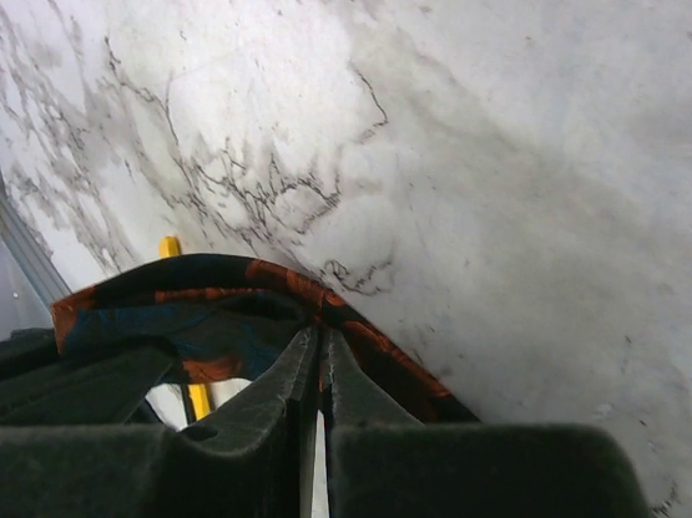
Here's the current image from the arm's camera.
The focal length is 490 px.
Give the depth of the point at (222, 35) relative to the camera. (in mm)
152 millimetres.
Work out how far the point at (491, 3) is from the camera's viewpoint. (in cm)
9.2 centimetres.
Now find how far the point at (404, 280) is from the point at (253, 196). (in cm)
6.5 centimetres.
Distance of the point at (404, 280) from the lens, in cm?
12.7 centimetres.
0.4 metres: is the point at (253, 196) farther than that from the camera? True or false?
False.
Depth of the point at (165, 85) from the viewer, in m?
0.186 metres.
